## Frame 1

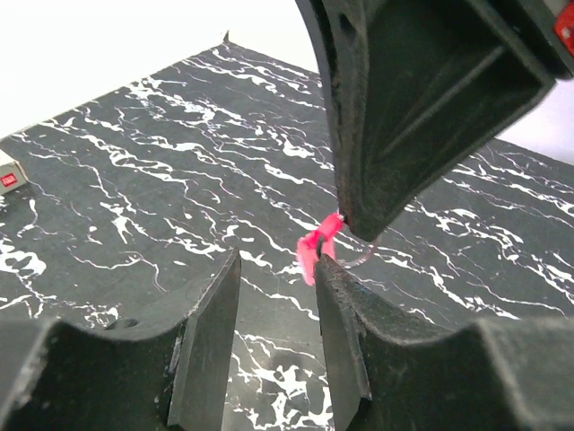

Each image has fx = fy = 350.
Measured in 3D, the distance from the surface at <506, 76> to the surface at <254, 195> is 302 mm.
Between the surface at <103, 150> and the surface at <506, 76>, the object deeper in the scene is the surface at <103, 150>.
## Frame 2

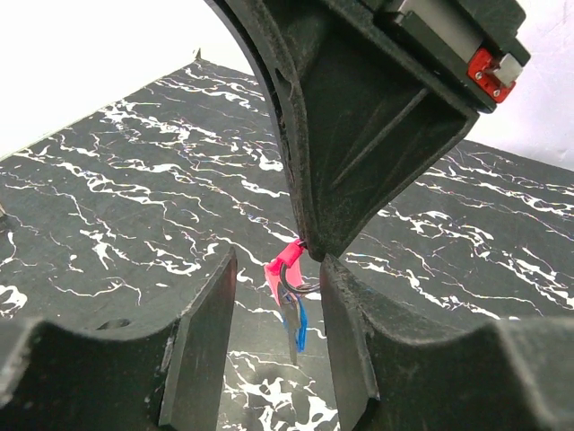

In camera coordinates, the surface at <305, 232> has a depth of 142 mm.
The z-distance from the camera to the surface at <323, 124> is 118 mm.
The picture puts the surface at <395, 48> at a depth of 98 mm.
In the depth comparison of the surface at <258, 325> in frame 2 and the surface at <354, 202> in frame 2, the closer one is the surface at <354, 202> in frame 2.
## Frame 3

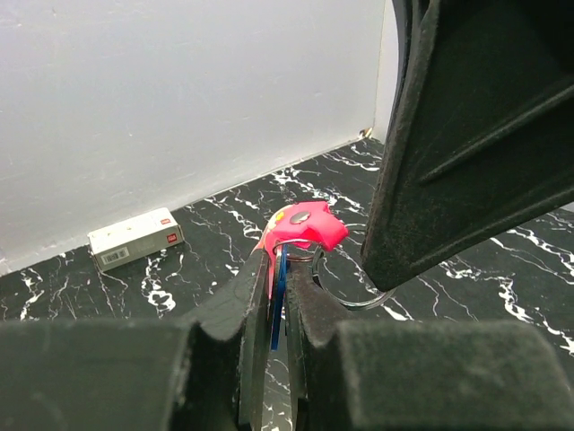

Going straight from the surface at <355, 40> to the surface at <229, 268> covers 530 mm.
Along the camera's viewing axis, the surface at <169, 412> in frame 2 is 63 mm out.
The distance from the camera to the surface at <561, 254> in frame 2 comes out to 399 mm.
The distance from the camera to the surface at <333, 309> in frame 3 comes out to 85 mm.
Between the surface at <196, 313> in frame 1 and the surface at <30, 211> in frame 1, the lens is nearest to the surface at <196, 313> in frame 1.
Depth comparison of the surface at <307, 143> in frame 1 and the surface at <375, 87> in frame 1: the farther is the surface at <307, 143> in frame 1.
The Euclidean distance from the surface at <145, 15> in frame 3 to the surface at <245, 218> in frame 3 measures 312 mm.
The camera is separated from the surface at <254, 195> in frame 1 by 393 mm.
